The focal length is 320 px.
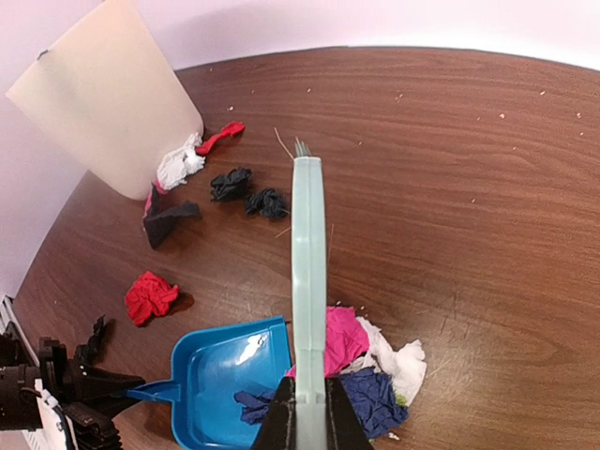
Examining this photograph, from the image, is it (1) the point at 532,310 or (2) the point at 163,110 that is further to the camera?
(2) the point at 163,110

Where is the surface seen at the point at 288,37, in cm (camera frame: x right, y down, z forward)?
(-3.2, -36.5, 55.5)

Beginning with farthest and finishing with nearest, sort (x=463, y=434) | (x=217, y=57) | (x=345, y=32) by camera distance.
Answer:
(x=217, y=57) > (x=345, y=32) > (x=463, y=434)

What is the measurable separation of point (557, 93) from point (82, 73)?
0.599m

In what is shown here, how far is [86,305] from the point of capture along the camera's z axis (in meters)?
0.382

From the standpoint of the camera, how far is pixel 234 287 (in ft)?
1.043

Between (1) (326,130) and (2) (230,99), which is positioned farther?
(2) (230,99)

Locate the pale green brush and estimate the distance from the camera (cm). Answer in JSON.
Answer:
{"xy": [308, 253], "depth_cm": 9.0}

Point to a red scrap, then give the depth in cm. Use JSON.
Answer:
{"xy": [150, 295], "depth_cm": 33.4}

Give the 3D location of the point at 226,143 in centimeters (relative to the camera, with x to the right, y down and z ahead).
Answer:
(-11.6, -11.8, 45.4)

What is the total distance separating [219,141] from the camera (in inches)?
18.30

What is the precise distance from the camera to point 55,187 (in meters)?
0.557

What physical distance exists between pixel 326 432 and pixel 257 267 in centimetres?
25.9

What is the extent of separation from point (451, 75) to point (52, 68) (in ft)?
1.669

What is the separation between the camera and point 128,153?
379 millimetres

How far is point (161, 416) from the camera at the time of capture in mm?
262

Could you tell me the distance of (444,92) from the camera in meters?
0.370

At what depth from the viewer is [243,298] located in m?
0.307

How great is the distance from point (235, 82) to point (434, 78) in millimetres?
361
